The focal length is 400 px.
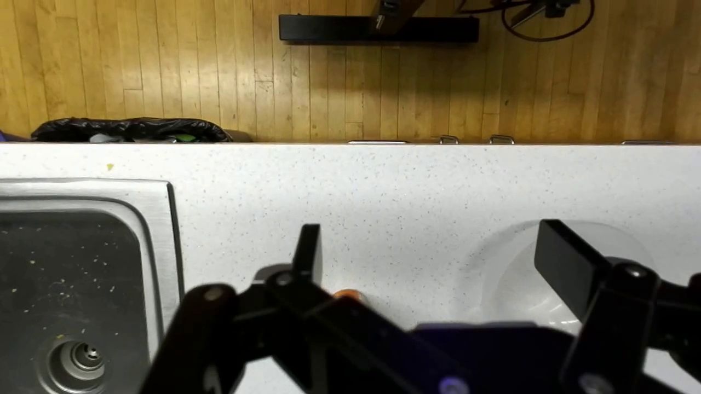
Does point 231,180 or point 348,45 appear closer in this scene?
point 231,180

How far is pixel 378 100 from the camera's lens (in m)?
1.315

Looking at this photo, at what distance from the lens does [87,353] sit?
27.65 inches

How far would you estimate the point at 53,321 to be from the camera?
63.6cm

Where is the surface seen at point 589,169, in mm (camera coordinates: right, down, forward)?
(301, -36, 511)

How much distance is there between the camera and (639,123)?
1.372 metres

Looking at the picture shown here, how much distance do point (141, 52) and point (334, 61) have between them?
1.978 ft

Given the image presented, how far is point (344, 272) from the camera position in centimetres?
51.2

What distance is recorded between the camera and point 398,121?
4.366ft

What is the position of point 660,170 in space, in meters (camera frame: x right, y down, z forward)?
(0.396, -0.036, 0.518)

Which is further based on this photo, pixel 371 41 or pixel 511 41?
pixel 511 41

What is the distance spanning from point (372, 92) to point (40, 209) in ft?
3.300

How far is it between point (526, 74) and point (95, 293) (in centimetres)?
131.8

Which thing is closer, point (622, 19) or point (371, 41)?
point (371, 41)

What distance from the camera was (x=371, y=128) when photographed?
1.331 meters

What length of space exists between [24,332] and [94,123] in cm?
39.3

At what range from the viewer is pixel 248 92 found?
1.290 m
